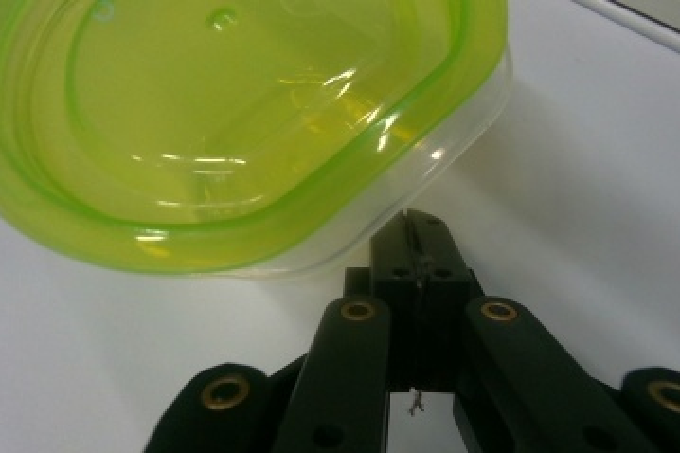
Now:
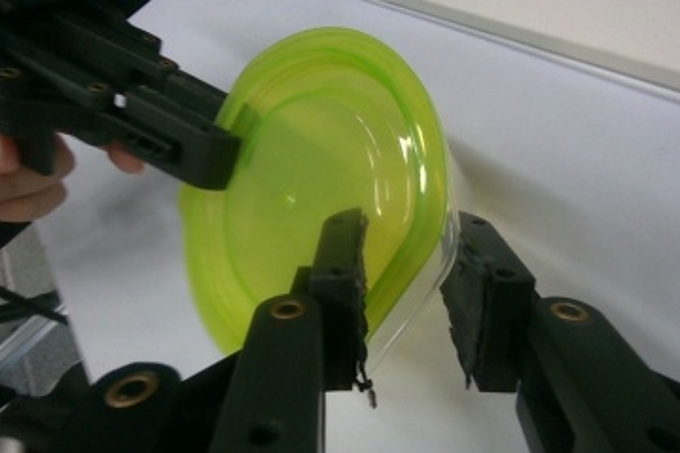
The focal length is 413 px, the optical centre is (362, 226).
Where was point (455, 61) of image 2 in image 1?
out of view
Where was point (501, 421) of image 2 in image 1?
hidden
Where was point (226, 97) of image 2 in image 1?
moved
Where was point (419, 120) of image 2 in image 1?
out of view
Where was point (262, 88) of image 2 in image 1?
out of view
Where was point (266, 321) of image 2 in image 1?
on the gripper
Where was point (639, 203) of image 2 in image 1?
[542, 118]
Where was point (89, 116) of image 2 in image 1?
moved
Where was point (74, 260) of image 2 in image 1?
out of view
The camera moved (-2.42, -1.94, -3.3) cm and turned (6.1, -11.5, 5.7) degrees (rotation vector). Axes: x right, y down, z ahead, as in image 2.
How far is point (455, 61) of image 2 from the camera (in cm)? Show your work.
Same point in image 1: out of view, so can't triangulate
Depth by eye ≈ 22.2 cm
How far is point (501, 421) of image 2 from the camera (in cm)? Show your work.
Same point in image 1: hidden, so can't triangulate
Depth by eye ≈ 13.6 cm
